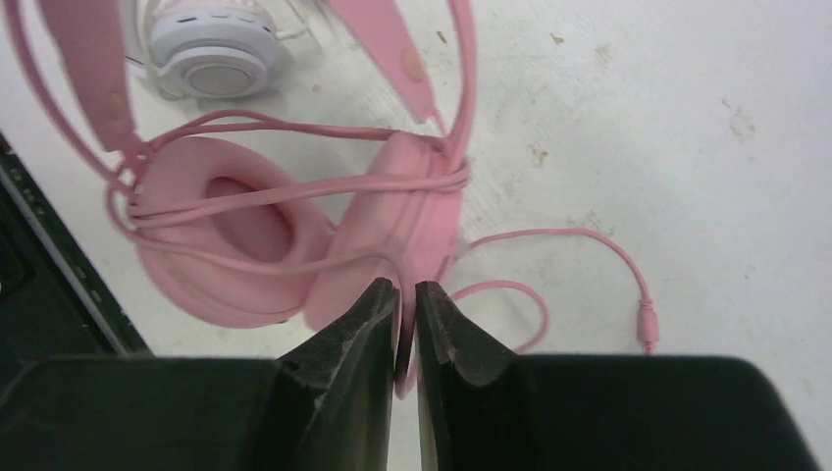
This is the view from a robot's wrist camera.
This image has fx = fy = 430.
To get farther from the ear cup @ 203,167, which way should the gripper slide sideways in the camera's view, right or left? Right
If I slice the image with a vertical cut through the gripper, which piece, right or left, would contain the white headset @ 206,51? Left
